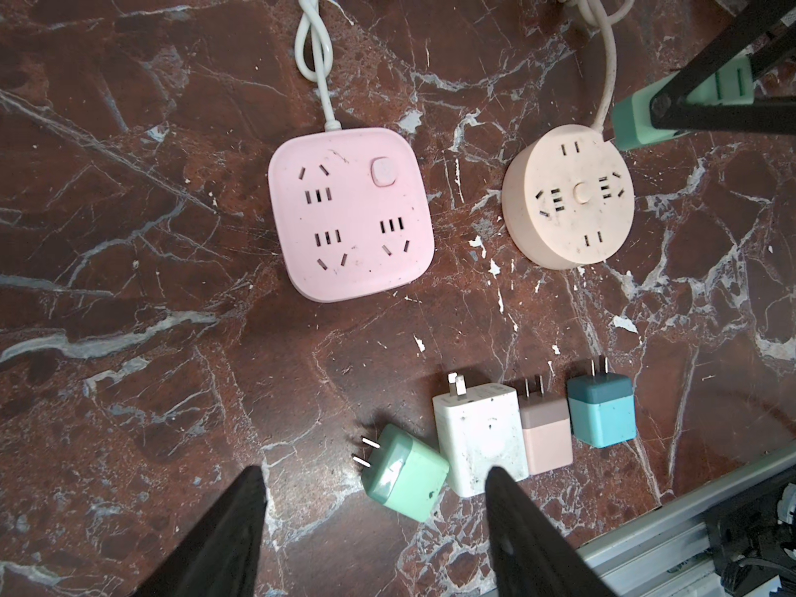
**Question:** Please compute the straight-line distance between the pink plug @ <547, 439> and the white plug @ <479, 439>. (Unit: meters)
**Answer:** 0.057 m

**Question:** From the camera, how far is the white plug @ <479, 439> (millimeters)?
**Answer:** 221 mm

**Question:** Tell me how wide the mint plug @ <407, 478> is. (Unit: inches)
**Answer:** 2.0 in

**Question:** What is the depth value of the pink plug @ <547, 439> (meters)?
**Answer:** 0.239 m

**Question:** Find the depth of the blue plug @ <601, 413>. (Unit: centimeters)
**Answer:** 25.1 cm

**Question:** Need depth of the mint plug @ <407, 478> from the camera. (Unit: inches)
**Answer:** 8.4 in

